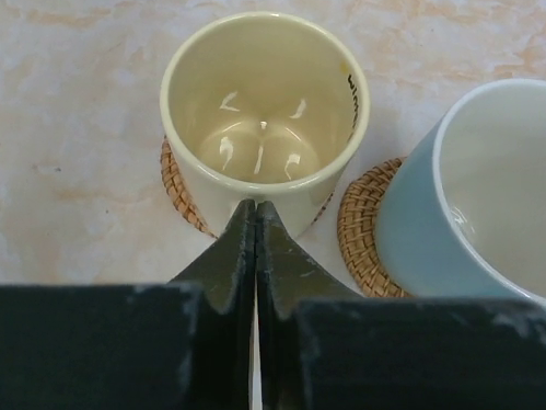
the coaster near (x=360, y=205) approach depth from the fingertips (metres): 0.056
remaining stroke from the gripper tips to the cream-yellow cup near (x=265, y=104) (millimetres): 70
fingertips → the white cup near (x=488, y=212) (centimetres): 14.5
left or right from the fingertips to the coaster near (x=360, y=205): right
